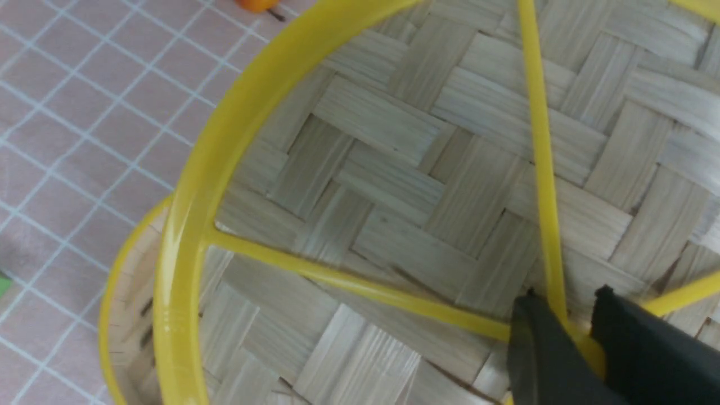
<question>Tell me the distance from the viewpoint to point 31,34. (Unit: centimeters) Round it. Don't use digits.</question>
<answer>forty-nine centimetres</answer>
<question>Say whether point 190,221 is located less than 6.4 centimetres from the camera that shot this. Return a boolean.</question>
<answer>false</answer>
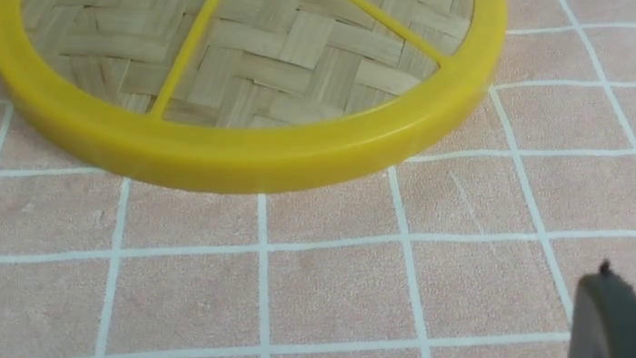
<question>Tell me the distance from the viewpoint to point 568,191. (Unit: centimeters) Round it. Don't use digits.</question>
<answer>thirty centimetres</answer>
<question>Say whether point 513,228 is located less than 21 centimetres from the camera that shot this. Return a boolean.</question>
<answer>false</answer>
